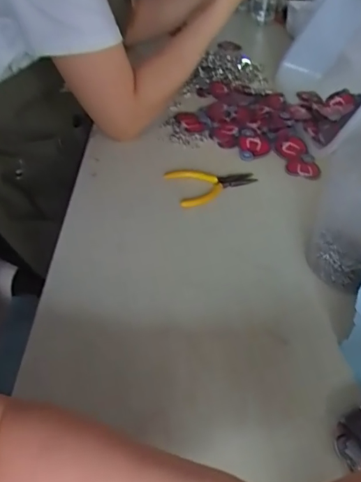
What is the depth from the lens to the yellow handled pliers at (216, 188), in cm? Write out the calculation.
Edge pixels: (166, 178), (255, 178)
Actual size parallel to the image plane ≈ 12.3 cm
Size in pixels = 255 − 166 = 89 px
Focal length ≈ 470 px
Depth = focal length × actual size ÷ size in pixels = 470 × 12.3 ÷ 89 = 65.0 cm
